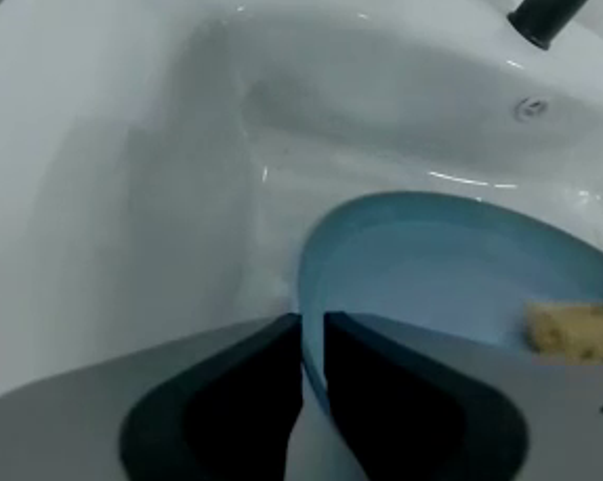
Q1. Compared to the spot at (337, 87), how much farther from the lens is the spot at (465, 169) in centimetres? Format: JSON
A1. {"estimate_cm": 6.9}

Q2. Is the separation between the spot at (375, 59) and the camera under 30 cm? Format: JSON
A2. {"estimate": true}

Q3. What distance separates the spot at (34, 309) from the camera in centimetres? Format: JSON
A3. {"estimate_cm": 8.0}

